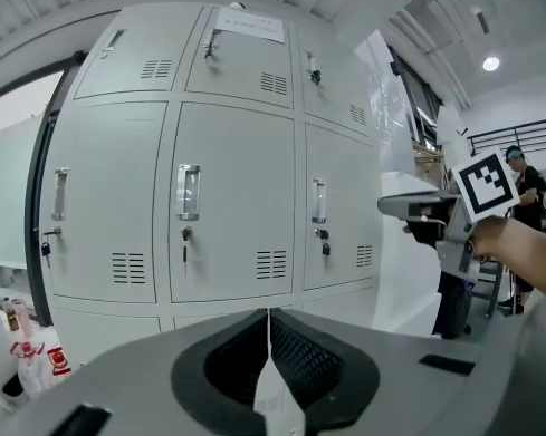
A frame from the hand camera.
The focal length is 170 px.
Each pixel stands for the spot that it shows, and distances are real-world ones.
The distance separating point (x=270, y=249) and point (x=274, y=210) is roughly 8.5 cm.
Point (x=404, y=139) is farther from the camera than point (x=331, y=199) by 28.2 cm.
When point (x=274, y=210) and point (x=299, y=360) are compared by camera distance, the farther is point (x=274, y=210).
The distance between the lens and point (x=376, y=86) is 66.0 cm.
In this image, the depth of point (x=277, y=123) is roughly 37.6 cm.
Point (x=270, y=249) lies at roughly 35.7 cm from the camera.
